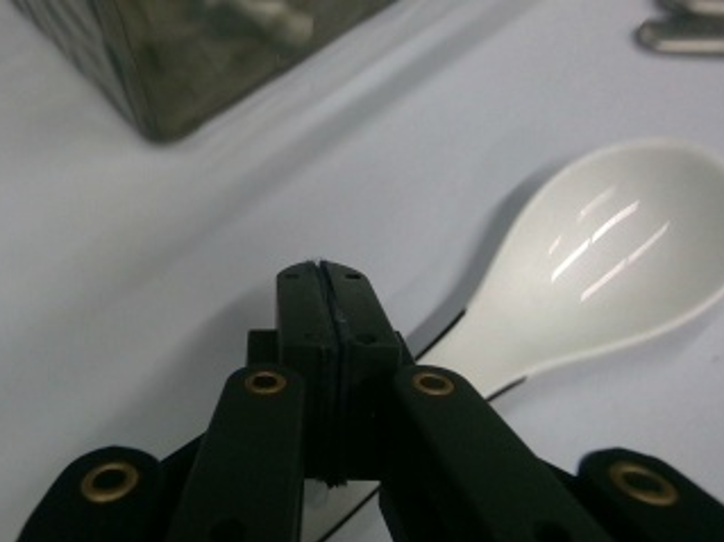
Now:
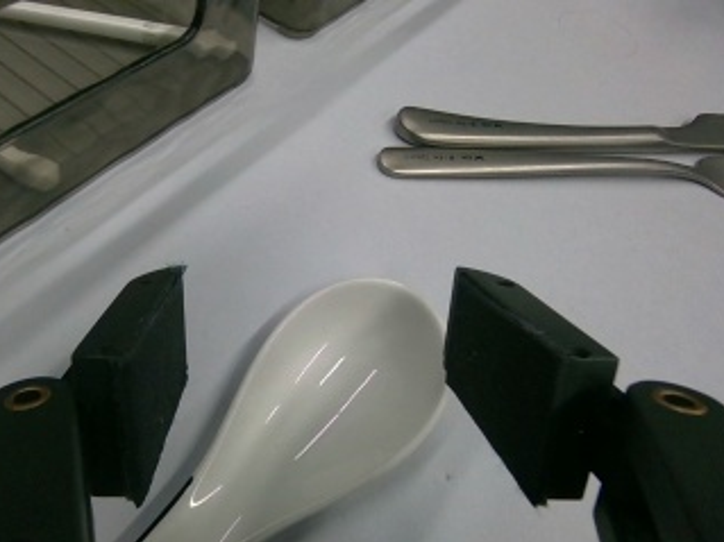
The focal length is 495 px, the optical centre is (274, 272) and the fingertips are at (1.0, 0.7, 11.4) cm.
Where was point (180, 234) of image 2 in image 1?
[423, 99]
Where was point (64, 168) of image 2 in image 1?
[317, 24]
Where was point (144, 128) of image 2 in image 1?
out of view
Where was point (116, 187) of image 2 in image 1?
[356, 50]
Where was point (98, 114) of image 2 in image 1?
out of view
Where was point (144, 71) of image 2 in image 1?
out of view
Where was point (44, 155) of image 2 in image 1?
[301, 7]
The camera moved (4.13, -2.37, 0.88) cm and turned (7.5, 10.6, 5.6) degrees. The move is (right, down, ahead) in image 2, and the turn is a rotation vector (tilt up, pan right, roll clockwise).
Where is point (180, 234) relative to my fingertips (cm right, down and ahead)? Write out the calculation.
Same point in image 1: (423, 99)
Lens distortion: small
Corrected for the turn = (423, 99) rotated by (-7.5, -10.6, -5.6) degrees = (311, 165)
Shift in x = 311 - 180 = 131 px
Pixels from centre = 311 - 274 = 37 px
Depth = (focal length * move right - pixels from centre * move ahead) / shift = (495 * 4.13 - 37 * 0.88) / 131 = (2044.35 - 32.56) / 131 = 2011.79 / 131 = 15.4 cm
Right of the camera = (x - centre x) * depth / focal length = (180 - 274) * 15.4 / 495 = -2.9 cm
Down from the camera = (y - centre y) * depth / focal length = (234 - 272) * 15.4 / 495 = -1.2 cm
From the fingertips = (right, down, depth) - fingertips = (-2.9, -1.2, 15.4) - (1.0, 0.7, 11.4) = (-3.9, -1.9, 4.0) cm
Between the fingers? no
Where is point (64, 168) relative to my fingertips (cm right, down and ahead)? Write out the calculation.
Same point in image 1: (317, 24)
Lens distortion: small
Corrected for the turn = (317, 24) rotated by (-7.5, -10.6, -5.6) degrees = (205, 101)
Shift in x = 205 - 64 = 141 px
Pixels from centre = 205 - 274 = -69 px
Depth = (focal length * move right - pixels from centre * move ahead) / shift = (495 * 4.13 - (-69) * 0.88) / 141 = (2044.35 - (-60.72)) / 141 = 2105.07 / 141 = 14.9 cm
Right of the camera = (x - centre x) * depth / focal length = (64 - 274) * 14.9 / 495 = -6.3 cm
Down from the camera = (y - centre y) * depth / focal length = (168 - 272) * 14.9 / 495 = -3.1 cm
From the fingertips = (right, down, depth) - fingertips = (-6.3, -3.1, 14.9) - (1.0, 0.7, 11.4) = (-7.3, -3.8, 3.5) cm
Between the fingers? no
